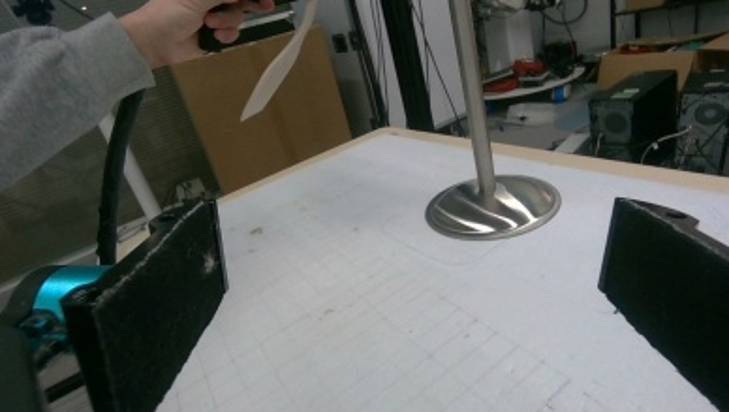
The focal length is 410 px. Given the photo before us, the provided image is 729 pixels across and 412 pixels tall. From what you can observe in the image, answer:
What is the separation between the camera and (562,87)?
9.657 ft

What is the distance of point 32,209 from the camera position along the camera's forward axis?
2705 millimetres

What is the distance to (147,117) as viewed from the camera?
2692 mm

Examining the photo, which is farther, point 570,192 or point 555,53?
point 555,53

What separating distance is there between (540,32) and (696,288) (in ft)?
12.84

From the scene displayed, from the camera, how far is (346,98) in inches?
103.08

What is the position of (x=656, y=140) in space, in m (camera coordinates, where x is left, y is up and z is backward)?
(-1.189, 0.268, -1.636)

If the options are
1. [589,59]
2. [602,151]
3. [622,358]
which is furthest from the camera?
[589,59]

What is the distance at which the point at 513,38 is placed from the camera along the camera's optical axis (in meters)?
3.07

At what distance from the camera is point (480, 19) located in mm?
3055

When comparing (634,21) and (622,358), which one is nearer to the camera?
(622,358)

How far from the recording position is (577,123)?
8.268 feet

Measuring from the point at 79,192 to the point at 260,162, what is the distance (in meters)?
1.62

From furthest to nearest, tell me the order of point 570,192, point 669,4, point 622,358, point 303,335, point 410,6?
point 669,4 > point 410,6 > point 570,192 > point 303,335 > point 622,358

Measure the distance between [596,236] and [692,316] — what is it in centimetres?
33.1

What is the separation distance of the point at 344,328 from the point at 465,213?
19.1cm

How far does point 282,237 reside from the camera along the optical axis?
529 mm

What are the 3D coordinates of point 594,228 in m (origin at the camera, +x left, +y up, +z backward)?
(-0.213, -0.021, -0.375)

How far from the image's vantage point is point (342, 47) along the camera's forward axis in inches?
95.74

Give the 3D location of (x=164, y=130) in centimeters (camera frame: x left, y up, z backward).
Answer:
(135.6, 51.1, -276.1)

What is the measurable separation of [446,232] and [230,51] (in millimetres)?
1832

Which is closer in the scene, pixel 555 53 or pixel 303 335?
pixel 303 335

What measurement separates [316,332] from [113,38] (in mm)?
328
